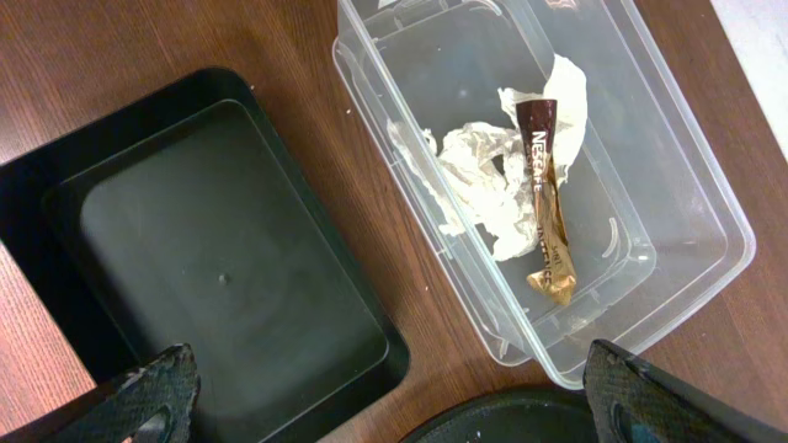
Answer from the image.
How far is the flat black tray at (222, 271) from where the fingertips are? 25.8 centimeters
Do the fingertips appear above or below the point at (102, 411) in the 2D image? above
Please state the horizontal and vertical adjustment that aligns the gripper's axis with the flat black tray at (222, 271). 13.6 centimeters left, 10.0 centimeters down
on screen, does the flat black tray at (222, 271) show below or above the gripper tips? above
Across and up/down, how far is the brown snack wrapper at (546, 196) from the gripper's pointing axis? 12.5 centimeters right, 5.4 centimeters down
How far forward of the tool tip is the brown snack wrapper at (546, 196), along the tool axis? 23.7 centimeters
